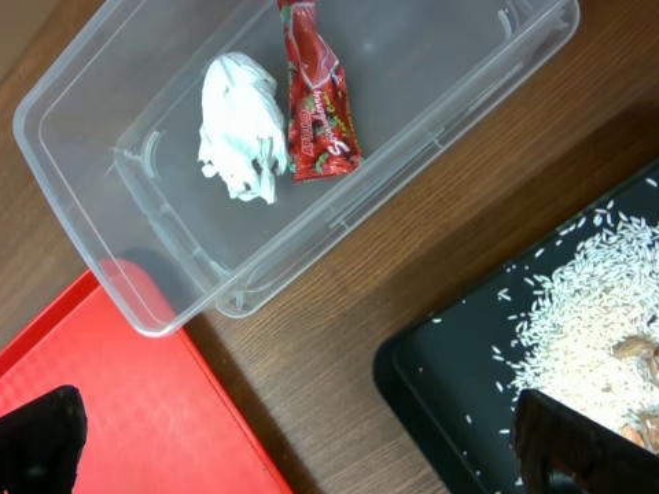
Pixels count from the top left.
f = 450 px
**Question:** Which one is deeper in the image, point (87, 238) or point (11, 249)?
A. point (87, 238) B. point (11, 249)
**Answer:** B

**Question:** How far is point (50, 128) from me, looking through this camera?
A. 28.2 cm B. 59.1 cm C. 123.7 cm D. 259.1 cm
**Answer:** A

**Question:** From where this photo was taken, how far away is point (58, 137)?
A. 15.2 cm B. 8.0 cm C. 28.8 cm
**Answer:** C

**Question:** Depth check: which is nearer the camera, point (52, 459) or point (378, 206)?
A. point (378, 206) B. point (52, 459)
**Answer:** B

